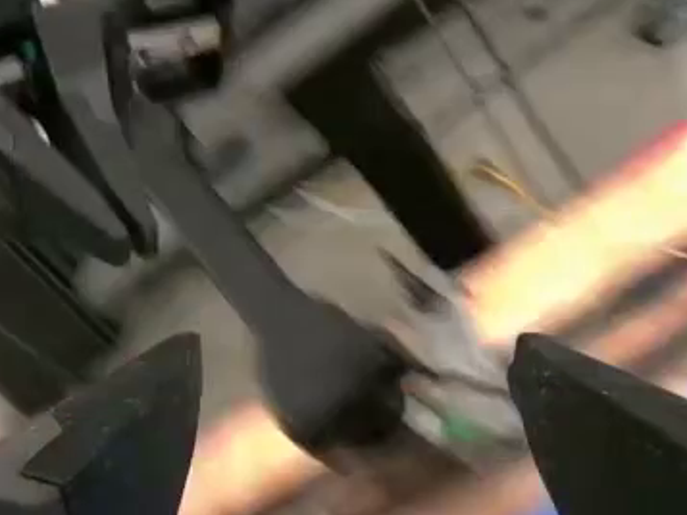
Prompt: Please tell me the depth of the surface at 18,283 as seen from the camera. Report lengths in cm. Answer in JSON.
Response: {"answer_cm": 241}

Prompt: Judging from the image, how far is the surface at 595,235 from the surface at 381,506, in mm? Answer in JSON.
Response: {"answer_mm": 273}

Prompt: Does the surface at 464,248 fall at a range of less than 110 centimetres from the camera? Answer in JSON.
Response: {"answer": true}

